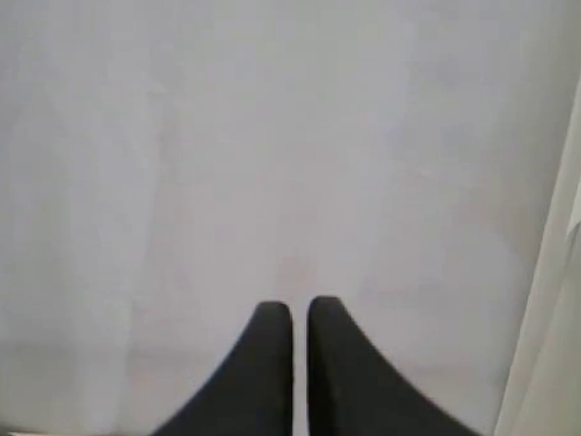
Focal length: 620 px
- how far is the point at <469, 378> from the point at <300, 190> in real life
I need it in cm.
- 31.9 cm
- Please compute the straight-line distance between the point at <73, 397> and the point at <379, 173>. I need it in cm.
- 47.0 cm
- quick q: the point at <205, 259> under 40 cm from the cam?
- No
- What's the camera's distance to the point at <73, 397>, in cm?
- 78.8 cm
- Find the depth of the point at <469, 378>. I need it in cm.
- 80.0 cm
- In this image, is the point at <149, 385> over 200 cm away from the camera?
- No
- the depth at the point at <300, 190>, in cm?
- 74.7 cm
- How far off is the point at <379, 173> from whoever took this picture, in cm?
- 74.6 cm
